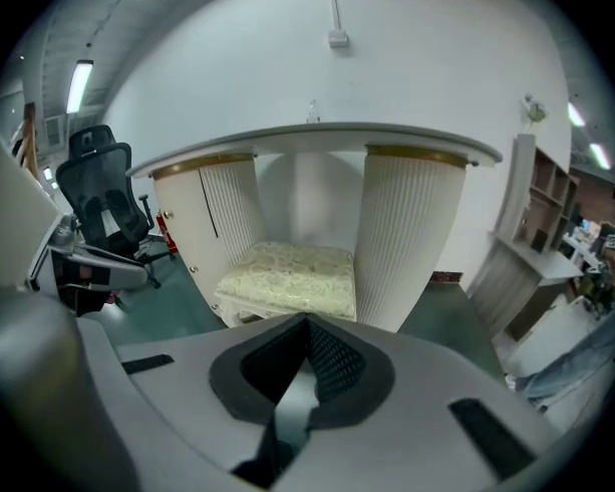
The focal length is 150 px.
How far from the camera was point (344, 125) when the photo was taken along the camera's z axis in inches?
7.76

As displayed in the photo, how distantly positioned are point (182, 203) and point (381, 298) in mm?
666

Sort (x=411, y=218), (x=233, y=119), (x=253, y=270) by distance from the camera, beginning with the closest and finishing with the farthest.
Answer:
(x=411, y=218) → (x=253, y=270) → (x=233, y=119)

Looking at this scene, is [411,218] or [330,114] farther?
[330,114]

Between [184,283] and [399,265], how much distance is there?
4.196 ft

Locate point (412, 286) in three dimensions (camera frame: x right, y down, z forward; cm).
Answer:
(31.0, 12.1, 38.9)

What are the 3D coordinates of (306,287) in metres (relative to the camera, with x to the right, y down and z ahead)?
(-0.002, 0.093, 0.330)

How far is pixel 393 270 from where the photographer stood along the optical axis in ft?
1.231

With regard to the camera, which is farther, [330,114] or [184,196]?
[330,114]

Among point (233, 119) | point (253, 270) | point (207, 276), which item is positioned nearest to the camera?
point (253, 270)

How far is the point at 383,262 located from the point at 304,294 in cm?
23.1

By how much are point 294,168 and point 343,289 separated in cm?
65.2

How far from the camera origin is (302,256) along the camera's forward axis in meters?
0.432

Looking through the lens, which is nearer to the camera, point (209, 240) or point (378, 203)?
point (378, 203)

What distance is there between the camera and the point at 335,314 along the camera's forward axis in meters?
0.288

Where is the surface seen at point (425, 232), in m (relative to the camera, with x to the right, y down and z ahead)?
(0.274, -0.030, 0.299)

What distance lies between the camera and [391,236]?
34.2 cm

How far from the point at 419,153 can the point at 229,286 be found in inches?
20.04

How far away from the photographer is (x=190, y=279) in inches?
37.09

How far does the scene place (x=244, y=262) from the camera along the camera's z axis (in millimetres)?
411

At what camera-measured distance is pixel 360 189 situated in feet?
2.299

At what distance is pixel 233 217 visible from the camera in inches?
17.99

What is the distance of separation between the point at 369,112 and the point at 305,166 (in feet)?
1.290
